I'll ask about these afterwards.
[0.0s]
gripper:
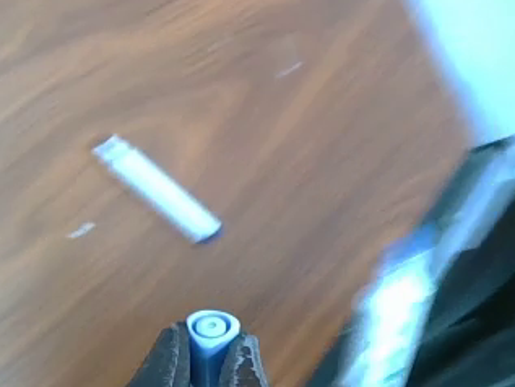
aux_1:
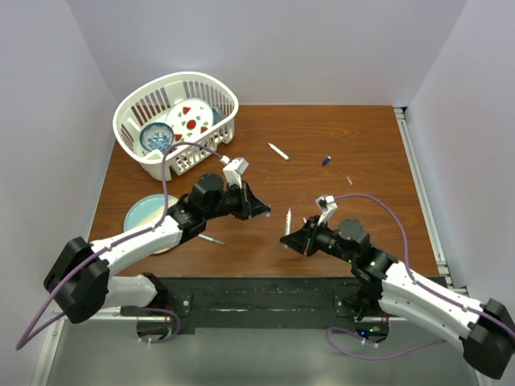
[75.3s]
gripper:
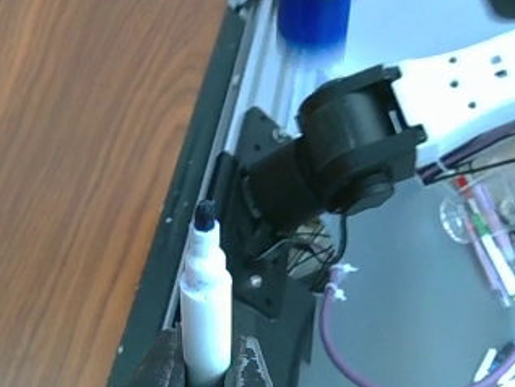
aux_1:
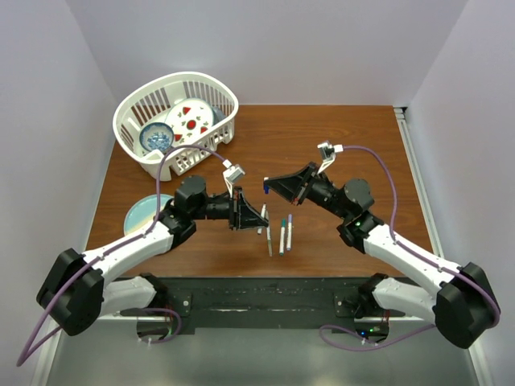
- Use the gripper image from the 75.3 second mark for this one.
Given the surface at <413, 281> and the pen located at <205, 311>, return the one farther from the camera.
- The surface at <413, 281>.
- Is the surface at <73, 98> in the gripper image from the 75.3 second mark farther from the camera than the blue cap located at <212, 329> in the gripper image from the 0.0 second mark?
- Yes.
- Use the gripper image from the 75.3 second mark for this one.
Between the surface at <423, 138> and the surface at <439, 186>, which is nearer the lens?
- The surface at <423, 138>.
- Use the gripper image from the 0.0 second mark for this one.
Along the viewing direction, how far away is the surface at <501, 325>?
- Roughly 21.8 centimeters.
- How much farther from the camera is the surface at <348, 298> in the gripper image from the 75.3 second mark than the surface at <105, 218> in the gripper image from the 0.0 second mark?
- 25.6 centimeters.
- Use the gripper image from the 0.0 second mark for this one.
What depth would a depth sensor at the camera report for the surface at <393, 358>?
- Roughly 19.7 centimeters.
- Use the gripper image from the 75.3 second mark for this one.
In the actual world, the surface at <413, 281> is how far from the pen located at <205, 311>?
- Roughly 61.1 centimeters.
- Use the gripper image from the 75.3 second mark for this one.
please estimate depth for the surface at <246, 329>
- Roughly 45.3 centimeters.
